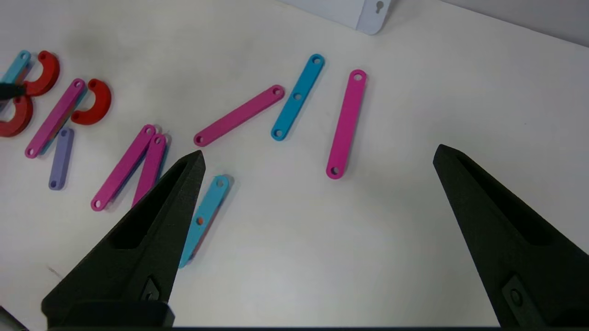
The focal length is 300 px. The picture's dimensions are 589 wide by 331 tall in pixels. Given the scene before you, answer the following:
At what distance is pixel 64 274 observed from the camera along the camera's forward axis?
379 millimetres

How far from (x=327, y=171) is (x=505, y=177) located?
189 millimetres

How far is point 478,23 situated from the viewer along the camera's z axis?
0.350 m

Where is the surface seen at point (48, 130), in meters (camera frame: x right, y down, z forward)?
(-0.346, -0.054, 0.413)

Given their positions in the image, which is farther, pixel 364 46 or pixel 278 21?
pixel 278 21

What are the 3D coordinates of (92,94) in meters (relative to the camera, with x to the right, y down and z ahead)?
(-0.292, -0.108, 0.425)

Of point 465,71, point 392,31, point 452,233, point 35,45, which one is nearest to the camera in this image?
point 452,233

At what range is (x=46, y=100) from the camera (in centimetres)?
43.8

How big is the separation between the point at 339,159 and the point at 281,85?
124 millimetres

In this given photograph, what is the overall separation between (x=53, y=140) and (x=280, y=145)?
33.2cm

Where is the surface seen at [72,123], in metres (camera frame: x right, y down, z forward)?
(-0.318, -0.065, 0.421)

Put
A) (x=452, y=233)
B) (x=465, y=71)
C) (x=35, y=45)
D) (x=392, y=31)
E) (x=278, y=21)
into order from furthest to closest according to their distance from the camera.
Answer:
(x=35, y=45), (x=278, y=21), (x=392, y=31), (x=465, y=71), (x=452, y=233)

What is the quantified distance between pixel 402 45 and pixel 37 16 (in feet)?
1.820

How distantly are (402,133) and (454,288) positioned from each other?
0.564 feet

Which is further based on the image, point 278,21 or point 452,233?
point 278,21

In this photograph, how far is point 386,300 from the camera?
0.311m

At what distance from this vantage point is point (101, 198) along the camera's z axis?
379 millimetres

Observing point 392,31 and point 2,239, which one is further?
point 2,239

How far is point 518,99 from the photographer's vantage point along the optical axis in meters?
0.328

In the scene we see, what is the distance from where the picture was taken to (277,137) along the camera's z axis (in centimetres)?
36.0

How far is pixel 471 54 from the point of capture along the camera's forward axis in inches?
13.59

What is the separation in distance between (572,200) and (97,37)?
63.7cm

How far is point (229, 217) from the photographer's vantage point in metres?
0.356
